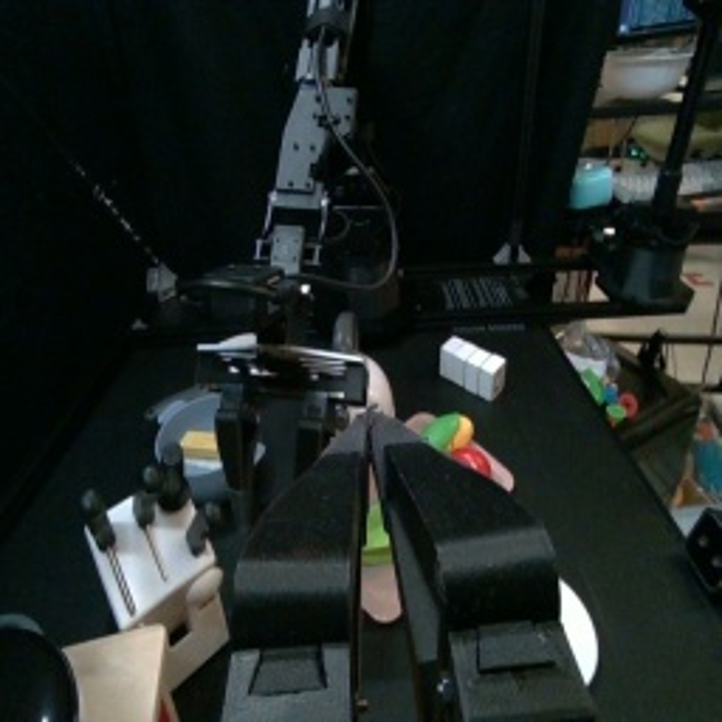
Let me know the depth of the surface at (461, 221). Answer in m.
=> 0.980 meters
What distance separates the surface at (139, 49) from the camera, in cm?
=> 85.4 centimeters
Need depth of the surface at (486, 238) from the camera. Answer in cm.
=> 100.0 centimeters
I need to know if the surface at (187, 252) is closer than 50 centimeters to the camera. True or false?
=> False
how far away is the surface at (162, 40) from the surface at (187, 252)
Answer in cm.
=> 32.2 centimeters
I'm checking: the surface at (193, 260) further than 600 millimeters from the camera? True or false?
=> True
